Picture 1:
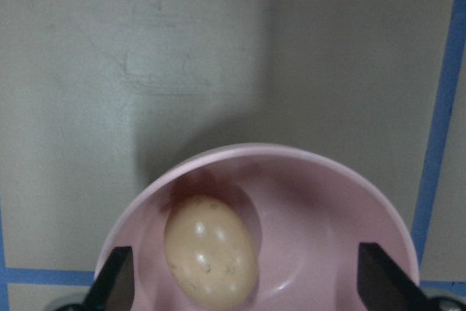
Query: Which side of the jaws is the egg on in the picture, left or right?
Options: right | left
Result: left
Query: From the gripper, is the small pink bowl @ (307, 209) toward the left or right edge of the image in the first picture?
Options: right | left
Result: right
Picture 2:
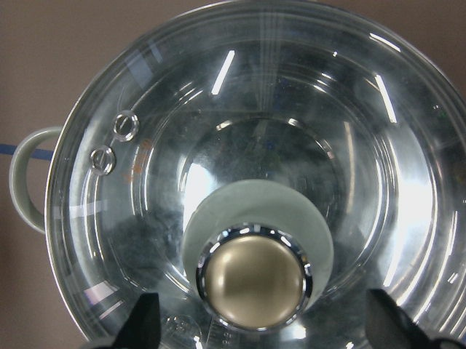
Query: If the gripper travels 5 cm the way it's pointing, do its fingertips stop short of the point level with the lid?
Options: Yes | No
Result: Yes
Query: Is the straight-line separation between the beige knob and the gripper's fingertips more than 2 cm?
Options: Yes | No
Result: Yes
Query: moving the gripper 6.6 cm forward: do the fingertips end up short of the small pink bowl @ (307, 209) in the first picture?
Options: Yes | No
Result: No
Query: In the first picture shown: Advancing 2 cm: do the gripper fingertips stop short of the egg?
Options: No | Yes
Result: No
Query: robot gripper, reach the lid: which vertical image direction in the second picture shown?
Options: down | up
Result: up
